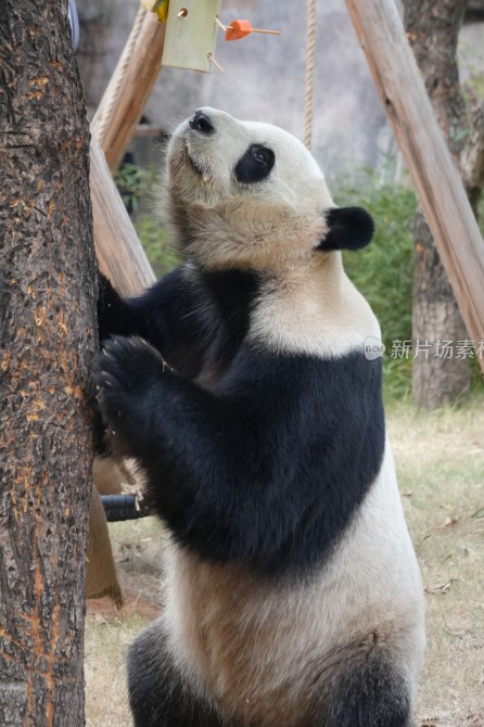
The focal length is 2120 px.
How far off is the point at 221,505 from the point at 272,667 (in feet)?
2.72

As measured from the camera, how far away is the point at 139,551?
34.3ft

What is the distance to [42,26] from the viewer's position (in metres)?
4.08

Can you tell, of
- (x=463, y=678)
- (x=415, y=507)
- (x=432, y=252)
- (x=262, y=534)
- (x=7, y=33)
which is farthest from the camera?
(x=432, y=252)

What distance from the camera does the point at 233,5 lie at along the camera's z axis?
24221 millimetres

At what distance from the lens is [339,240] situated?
5.29 meters

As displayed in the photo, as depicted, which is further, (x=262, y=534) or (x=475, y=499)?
(x=475, y=499)

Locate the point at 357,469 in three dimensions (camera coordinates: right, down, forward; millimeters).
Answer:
(284, 260, 5197)

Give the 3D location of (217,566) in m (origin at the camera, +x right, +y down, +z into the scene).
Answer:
(-0.06, 0.50, 5.23)

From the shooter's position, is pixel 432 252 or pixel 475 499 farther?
pixel 432 252

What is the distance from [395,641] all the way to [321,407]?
77cm

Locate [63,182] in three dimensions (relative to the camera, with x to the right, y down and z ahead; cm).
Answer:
(-35, -36, 418)

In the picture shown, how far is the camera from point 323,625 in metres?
5.29

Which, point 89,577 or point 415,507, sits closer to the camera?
point 89,577

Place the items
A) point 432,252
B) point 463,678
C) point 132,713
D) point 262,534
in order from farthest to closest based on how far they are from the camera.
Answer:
point 432,252 > point 463,678 > point 132,713 > point 262,534

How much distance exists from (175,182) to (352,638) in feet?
4.10

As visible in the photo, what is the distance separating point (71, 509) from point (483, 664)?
3836 mm

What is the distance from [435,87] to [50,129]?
36.6 ft

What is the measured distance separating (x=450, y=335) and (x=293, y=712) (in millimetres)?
10221

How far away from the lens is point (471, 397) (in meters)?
16.1

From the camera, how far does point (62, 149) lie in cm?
416

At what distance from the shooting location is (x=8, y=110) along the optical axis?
4.05 metres

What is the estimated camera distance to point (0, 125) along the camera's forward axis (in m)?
4.06
